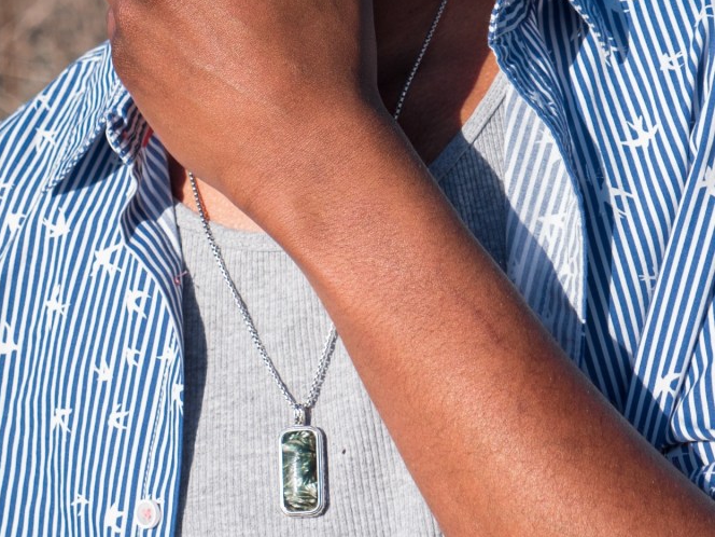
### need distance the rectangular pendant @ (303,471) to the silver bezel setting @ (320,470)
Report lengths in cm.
0.6 cm

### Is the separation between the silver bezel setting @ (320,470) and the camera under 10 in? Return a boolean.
False

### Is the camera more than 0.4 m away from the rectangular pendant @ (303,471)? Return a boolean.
True

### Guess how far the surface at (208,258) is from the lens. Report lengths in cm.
72.0 cm

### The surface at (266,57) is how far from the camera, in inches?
24.2 in

